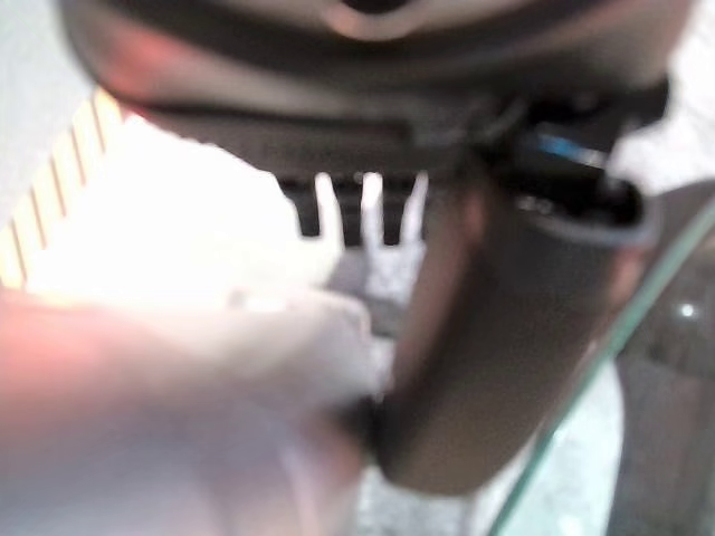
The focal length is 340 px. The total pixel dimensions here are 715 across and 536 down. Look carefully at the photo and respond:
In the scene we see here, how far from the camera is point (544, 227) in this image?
0.05m

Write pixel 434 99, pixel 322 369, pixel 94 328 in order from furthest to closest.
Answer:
1. pixel 322 369
2. pixel 94 328
3. pixel 434 99

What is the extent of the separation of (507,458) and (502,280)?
5.8 centimetres

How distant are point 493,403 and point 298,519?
4.7cm

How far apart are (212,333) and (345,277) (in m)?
0.42

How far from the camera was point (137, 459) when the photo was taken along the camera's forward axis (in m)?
0.05

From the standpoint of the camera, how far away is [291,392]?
0.287 ft

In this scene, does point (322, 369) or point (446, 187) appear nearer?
point (446, 187)

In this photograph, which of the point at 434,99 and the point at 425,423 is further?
the point at 425,423

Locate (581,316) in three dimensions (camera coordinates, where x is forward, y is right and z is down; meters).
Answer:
(0.054, 0.033, 0.006)

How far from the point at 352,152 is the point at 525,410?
0.208ft

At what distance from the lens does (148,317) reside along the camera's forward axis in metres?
0.08

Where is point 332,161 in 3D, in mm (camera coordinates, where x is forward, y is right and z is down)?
(65, -8, -23)

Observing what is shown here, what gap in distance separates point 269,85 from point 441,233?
3.7cm

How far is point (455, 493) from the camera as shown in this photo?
0.330 ft

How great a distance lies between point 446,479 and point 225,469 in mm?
63

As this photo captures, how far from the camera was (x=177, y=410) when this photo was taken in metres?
0.06

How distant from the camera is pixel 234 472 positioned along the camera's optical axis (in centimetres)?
6.3

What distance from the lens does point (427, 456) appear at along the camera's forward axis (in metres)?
0.09

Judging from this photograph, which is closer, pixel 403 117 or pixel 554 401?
pixel 403 117

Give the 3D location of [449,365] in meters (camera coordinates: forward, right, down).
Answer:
(0.068, 0.015, 0.017)

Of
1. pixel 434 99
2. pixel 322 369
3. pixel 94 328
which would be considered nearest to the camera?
pixel 434 99

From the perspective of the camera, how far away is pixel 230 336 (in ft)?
0.30
